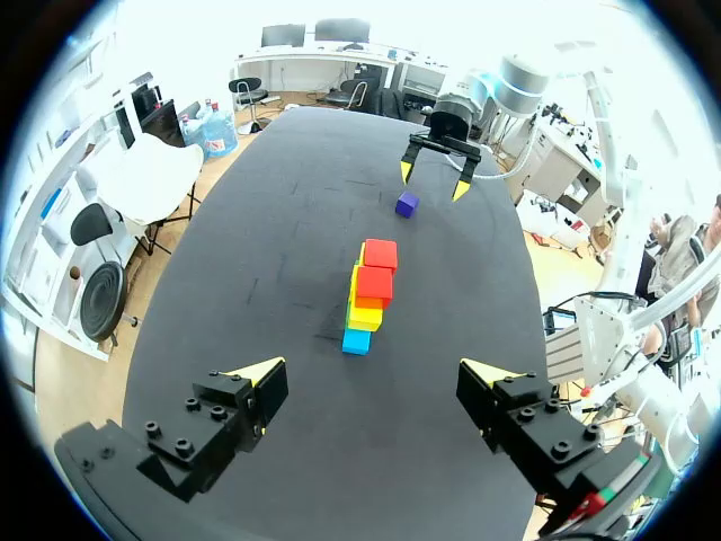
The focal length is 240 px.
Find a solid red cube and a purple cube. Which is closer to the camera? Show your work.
Solid red cube: at (381, 253), depth ≈ 23.0 cm
Purple cube: at (407, 205), depth ≈ 39.6 cm
Compare the depths: 23.0 < 39.6
Closer to the camera: solid red cube
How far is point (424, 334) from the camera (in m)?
0.318
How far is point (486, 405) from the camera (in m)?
0.070
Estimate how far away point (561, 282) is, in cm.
147.9
